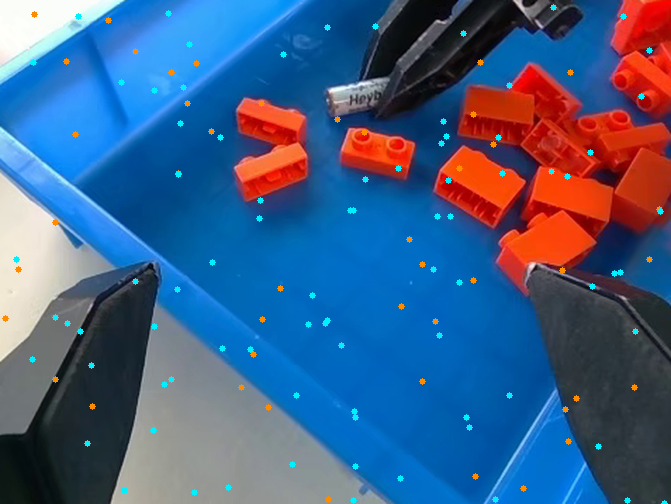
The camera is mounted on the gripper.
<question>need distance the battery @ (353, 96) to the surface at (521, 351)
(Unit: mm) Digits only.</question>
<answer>128</answer>
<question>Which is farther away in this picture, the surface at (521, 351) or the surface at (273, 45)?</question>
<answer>surface at (273, 45)</answer>
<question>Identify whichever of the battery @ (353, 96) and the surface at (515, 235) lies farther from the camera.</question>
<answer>battery @ (353, 96)</answer>
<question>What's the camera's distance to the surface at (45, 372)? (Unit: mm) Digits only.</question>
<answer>63</answer>
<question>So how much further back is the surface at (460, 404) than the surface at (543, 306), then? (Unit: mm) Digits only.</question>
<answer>91</answer>
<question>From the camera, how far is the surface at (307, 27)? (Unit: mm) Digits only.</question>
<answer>280</answer>
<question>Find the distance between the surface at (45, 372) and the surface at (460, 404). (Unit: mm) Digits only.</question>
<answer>154</answer>
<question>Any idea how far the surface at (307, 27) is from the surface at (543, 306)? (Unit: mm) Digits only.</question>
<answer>224</answer>
